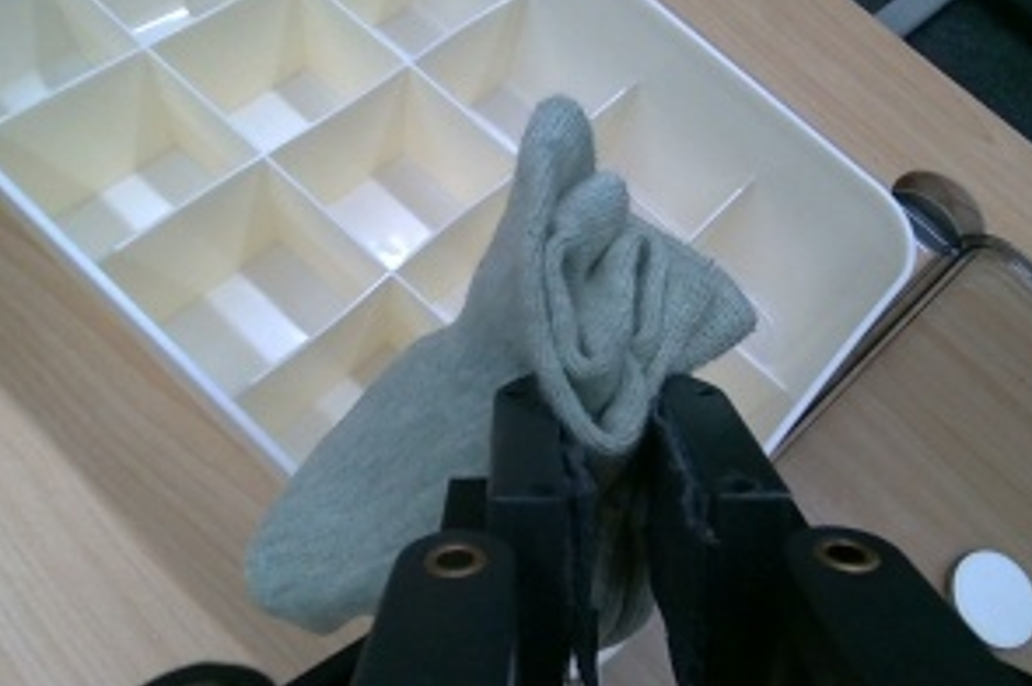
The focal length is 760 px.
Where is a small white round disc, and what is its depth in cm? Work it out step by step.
Location: (995, 600)
Endpoints: (959, 562), (1031, 634)
Apparent size = √((1031 - 959)² + (634 - 562)²) = 102 px
Real size ≈ 3.6 cm
Depth = focal length · real size / apparent size = 760 · 3.6 / 102 = 26.8 cm
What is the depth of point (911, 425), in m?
0.306
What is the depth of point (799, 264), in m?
0.286
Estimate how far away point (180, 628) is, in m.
0.229
